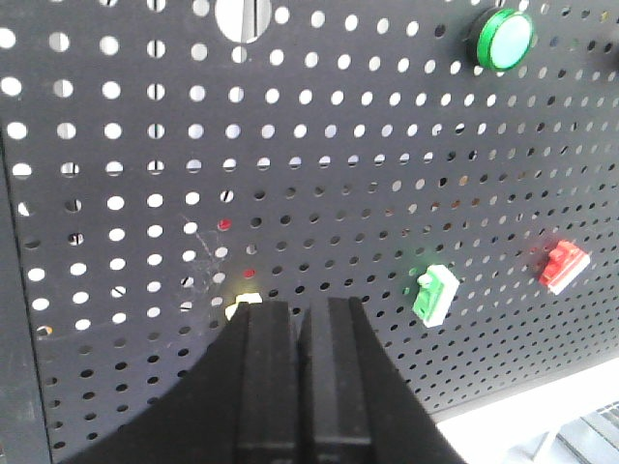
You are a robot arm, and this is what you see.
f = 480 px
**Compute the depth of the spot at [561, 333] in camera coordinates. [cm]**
44.7 cm

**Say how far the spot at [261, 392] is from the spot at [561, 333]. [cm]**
45.4 cm

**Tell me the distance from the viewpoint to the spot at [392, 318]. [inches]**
12.7 in

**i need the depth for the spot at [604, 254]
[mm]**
413 mm

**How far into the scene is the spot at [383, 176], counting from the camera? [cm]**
25.7 cm

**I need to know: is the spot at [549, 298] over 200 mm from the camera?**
Yes

